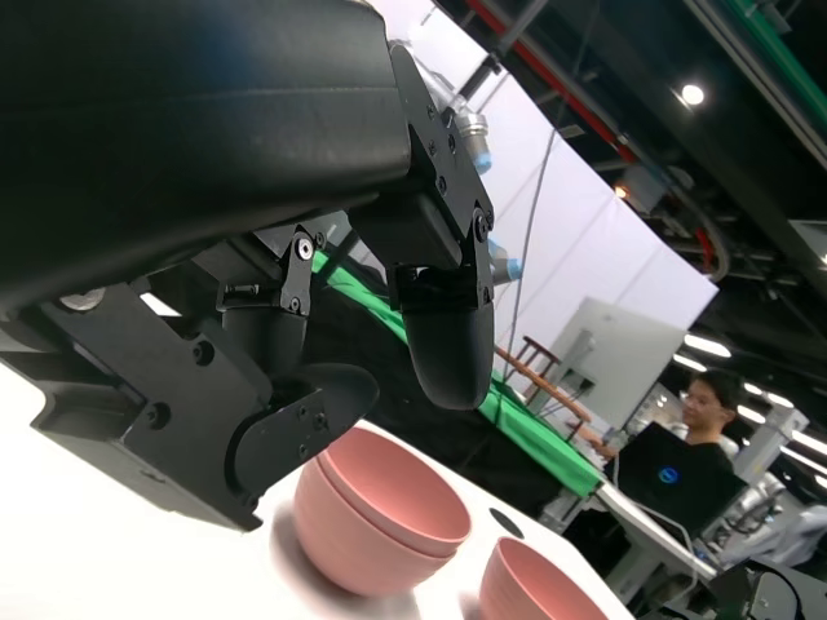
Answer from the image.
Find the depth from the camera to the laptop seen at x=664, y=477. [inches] 64.1
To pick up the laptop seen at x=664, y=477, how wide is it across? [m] 0.224
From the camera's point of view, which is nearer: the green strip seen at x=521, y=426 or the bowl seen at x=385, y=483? bowl
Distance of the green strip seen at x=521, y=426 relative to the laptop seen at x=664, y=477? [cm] 78.8
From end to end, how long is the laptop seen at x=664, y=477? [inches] 14.3
